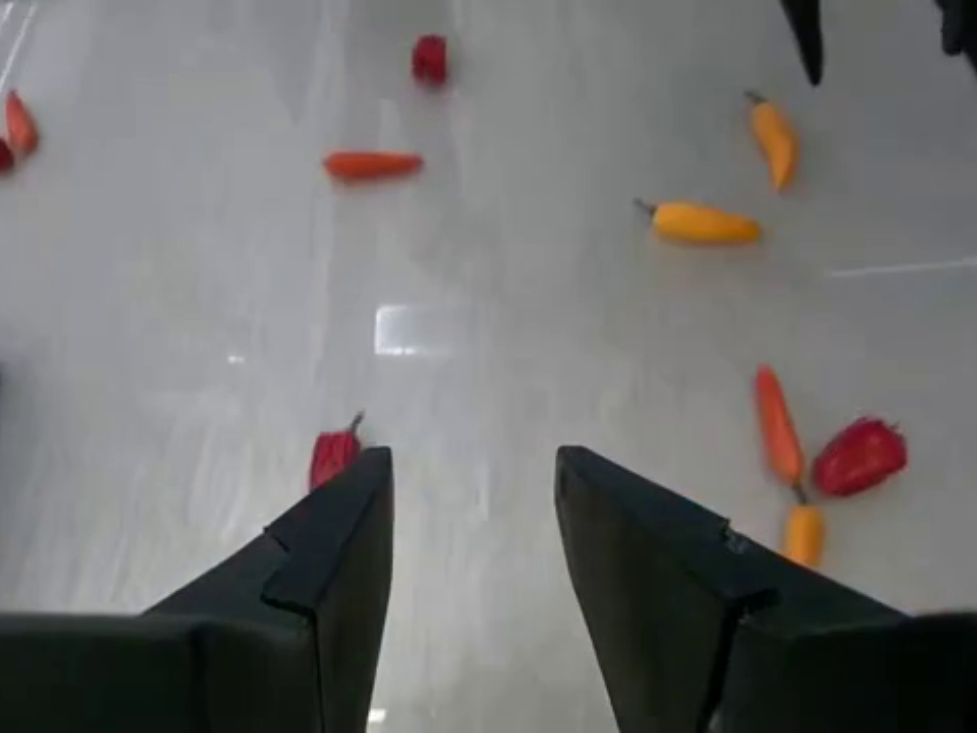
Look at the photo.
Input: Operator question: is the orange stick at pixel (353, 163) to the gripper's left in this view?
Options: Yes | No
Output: Yes
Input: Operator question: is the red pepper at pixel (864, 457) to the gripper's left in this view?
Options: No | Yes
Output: No
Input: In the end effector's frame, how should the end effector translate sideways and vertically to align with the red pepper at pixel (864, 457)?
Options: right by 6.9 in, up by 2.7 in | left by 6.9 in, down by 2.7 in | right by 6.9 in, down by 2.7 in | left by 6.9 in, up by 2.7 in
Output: right by 6.9 in, down by 2.7 in
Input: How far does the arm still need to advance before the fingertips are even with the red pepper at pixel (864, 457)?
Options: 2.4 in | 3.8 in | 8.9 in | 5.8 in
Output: 5.8 in
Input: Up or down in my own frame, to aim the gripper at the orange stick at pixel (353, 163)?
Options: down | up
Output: up
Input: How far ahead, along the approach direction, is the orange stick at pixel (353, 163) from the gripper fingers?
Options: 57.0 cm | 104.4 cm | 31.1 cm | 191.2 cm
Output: 31.1 cm
